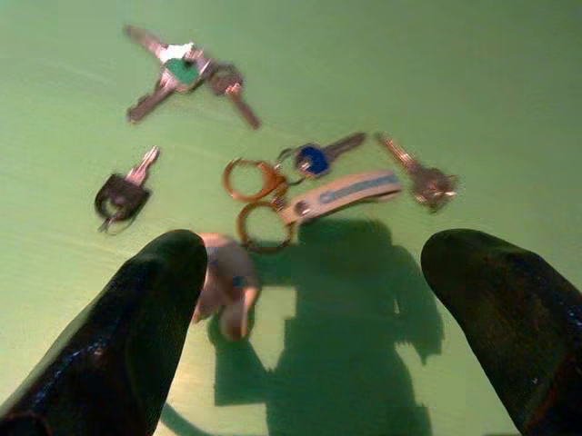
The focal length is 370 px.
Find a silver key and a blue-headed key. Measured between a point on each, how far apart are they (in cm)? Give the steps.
Silver key: at (227, 77), depth ≈ 19.2 cm
Blue-headed key: at (314, 159), depth ≈ 18.4 cm
Difference across the image ≈ 6.3 cm
Depth difference = 19.2 − 18.4 = 0.8 cm
Total distance = √(difference across the image² + depth difference²) = √(6.3² + 0.8²) = 6.4 cm
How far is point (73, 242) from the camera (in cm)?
15.7
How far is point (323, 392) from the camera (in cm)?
15.6
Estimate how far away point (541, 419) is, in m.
0.065
